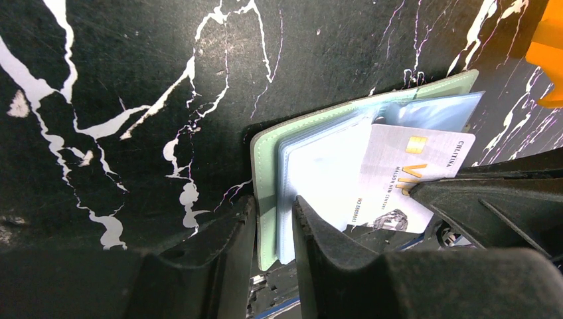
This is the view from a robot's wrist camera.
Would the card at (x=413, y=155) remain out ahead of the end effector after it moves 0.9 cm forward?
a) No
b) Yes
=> b
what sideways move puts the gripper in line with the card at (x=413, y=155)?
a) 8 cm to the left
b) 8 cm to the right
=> b
